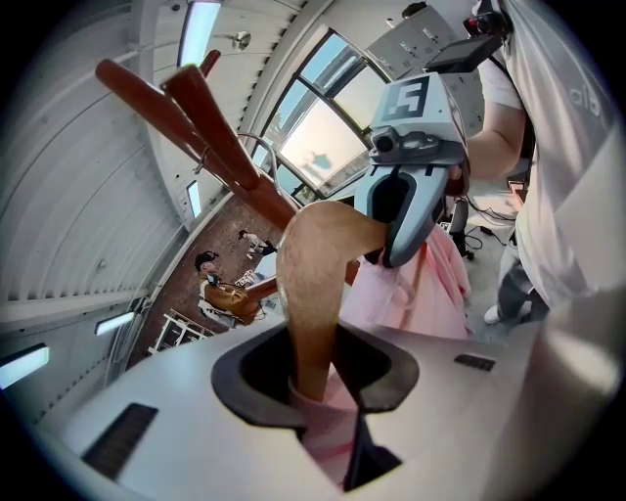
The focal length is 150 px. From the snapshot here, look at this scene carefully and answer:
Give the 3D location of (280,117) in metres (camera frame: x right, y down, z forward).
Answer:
(-0.686, -2.745, 2.426)

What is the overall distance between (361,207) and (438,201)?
8.1cm

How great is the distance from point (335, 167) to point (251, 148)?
2.146 metres

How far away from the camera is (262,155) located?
11.154ft

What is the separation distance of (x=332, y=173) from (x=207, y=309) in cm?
354.6

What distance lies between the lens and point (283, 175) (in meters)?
3.768

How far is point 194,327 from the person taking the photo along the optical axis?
2775 millimetres

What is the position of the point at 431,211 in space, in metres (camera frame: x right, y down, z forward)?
(0.102, -0.033, 0.106)

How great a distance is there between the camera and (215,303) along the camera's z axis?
1199 mm

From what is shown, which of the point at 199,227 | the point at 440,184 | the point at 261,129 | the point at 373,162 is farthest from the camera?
the point at 199,227

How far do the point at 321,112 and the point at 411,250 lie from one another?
10.603 feet

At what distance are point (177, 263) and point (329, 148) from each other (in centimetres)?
448.2

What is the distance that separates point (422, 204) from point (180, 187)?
3.413 metres

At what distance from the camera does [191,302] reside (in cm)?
294.0

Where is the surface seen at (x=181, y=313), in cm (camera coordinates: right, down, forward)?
(-322.8, 155.5, 274.9)

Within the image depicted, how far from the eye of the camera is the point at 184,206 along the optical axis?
257.0 centimetres

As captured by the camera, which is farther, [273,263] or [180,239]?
[180,239]

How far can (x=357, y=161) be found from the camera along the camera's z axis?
2807mm

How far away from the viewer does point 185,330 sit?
8.225ft

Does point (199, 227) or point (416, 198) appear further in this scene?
point (199, 227)

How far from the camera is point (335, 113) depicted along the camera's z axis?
199.7 cm

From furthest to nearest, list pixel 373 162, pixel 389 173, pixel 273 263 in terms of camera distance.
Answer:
pixel 273 263 > pixel 373 162 > pixel 389 173
